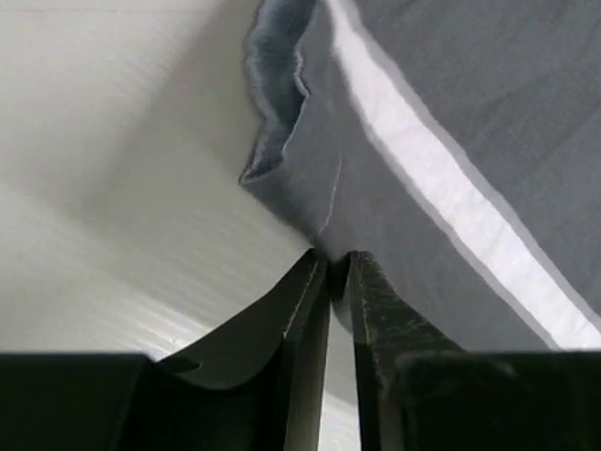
For the placemat at (539, 64), what's the left/right correction for the gripper in cm? Digits only. Count right as positive.
10.1
How far should I advance the hand so its fingertips are level with the placemat at (539, 64) in cm? Digits only.
15.5
